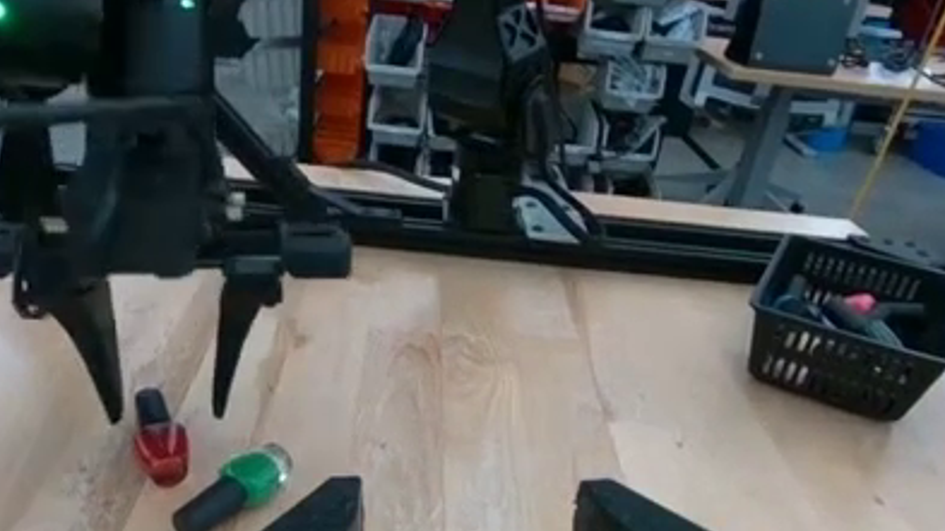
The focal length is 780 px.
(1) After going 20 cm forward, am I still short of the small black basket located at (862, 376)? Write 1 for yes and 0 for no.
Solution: 1
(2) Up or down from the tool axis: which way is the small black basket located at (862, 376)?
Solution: down
